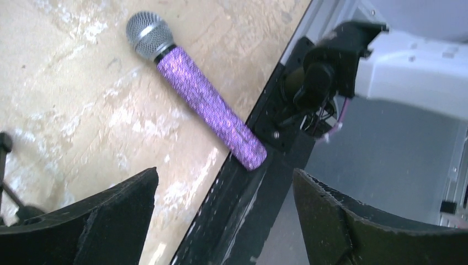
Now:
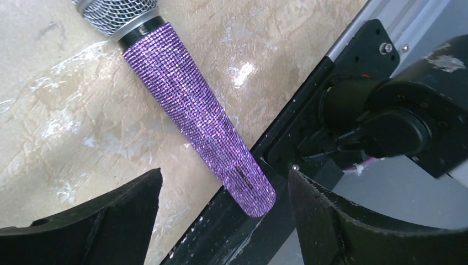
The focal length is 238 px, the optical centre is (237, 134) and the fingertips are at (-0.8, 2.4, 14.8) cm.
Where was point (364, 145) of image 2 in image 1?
[308, 94]
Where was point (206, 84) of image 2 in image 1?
[206, 80]
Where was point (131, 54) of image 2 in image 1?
[161, 67]
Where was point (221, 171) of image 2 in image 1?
[226, 138]
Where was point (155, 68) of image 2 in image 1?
[177, 73]
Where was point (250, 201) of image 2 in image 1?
[248, 154]
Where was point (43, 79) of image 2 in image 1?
[110, 90]
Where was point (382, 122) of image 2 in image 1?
[312, 76]
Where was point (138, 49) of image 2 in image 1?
[165, 63]
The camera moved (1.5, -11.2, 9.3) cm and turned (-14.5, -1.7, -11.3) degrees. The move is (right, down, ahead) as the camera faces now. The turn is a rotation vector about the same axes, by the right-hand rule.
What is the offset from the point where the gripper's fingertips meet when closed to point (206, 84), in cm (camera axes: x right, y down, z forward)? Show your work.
Match in image 1: (206, 80)
Lens distortion: small
Without the rotation = (206, 80) rotated by (14.5, 1.7, 11.3) degrees = (229, 7)
Shift in y = 7 - 84 = -77 px
Pixels from centre = 7 - 134 = -127 px
Depth = (focal length * move down - pixels from centre * move ahead) / shift = (238 * (-11.2) - (-127) * 9.3) / (-77) = (-2665.6 - (-1181.1)) / (-77) = -1484.5 / (-77) = 19.3 cm
Right of the camera = (x - centre x) * depth / focal length = (206 - 237) * 19.3 / 238 = -2.5 cm
Down from the camera = (y - centre y) * depth / focal length = (84 - 134) * 19.3 / 238 = -4.1 cm
From the fingertips = (right, down, depth) - fingertips = (-2.5, -4.1, 19.3) - (-0.8, 2.4, 14.8) = (-1.7, -6.5, 4.5) cm
Would closing now pinch that exact spot? no
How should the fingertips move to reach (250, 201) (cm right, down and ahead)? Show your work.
Match in image 1: (248, 154)
Lens distortion: small
Without the rotation = (248, 154) rotated by (14.5, 1.7, 11.3) degrees = (257, 96)
Shift in y = 96 - 201 = -105 px
Pixels from centre = 96 - 134 = -38 px
Depth = (focal length * move down - pixels from centre * move ahead) / shift = (238 * (-11.2) - (-38) * 9.3) / (-105) = (-2665.6 - (-353.4)) / (-105) = -2312.2 / (-105) = 22.0 cm
Right of the camera = (x - centre x) * depth / focal length = (250 - 237) * 22.0 / 238 = 1.2 cm
Down from the camera = (y - centre y) * depth / focal length = (201 - 134) * 22.0 / 238 = 6.2 cm
From the fingertips = (right, down, depth) - fingertips = (1.2, 6.2, 22.0) - (-0.8, 2.4, 14.8) = (2.0, 3.8, 7.2) cm
Would closing now pinch that exact spot? no
